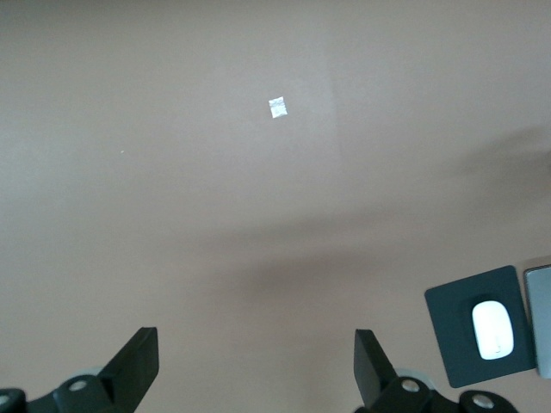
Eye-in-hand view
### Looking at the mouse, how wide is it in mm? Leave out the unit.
60

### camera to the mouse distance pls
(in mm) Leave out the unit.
576

